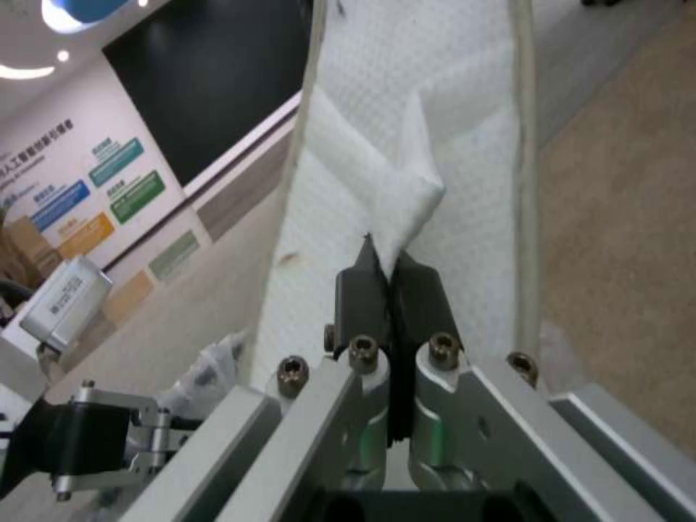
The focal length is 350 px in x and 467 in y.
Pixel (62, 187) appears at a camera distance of four hundred eighty-nine centimetres.
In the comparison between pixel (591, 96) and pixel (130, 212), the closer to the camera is pixel (591, 96).
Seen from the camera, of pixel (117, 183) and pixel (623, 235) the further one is pixel (117, 183).
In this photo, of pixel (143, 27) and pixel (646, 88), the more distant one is pixel (143, 27).
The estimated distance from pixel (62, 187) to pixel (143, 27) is two hundred four centimetres.
